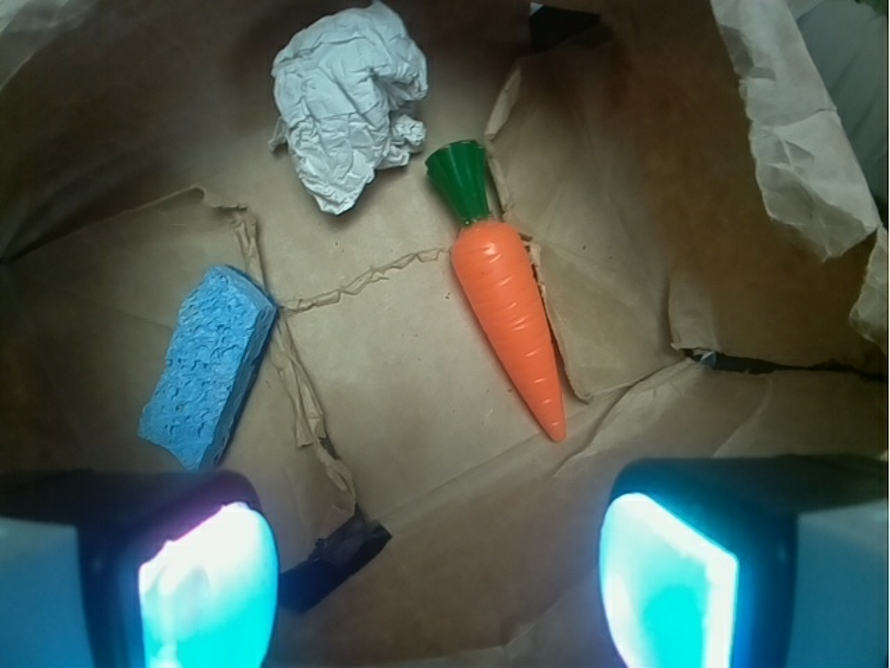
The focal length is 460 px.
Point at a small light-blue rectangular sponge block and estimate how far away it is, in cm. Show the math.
Position in the image: (227, 319)
Opposite edges: (177, 456), (243, 272)
Size in the image = √((243 − 177)² + (456 − 272)²) = 195 px
Physical size ≈ 6.9 cm
Depth = focal length × physical size / size in the image = 460 × 6.9 / 195 = 16.3 cm
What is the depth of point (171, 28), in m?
0.136
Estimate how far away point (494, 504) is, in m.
0.189
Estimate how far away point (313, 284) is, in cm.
18.6
